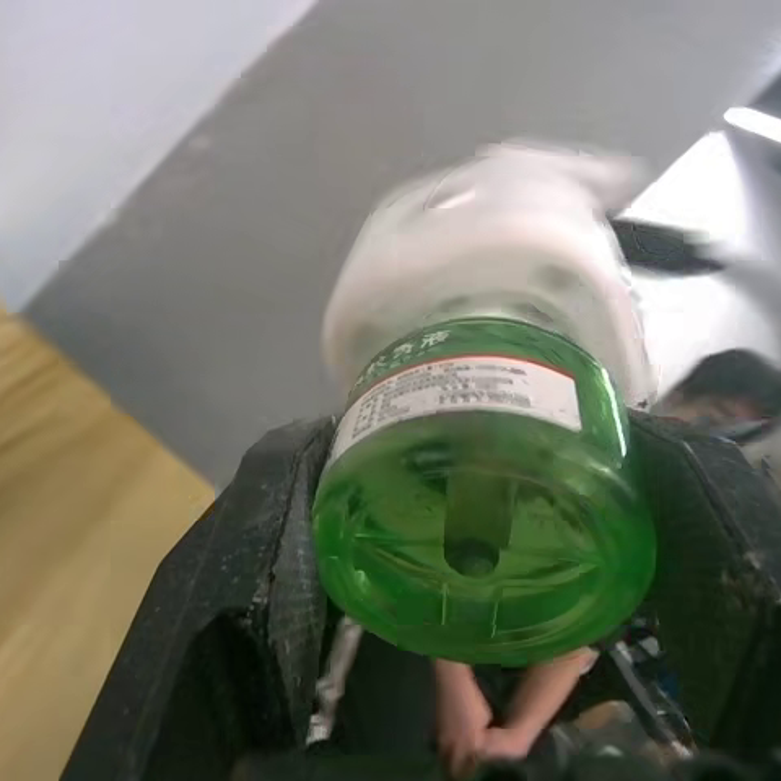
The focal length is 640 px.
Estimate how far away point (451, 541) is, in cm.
8.1
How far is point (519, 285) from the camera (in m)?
0.106
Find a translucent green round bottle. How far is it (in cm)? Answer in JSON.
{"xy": [485, 536], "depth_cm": 8.0}
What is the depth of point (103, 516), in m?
0.417
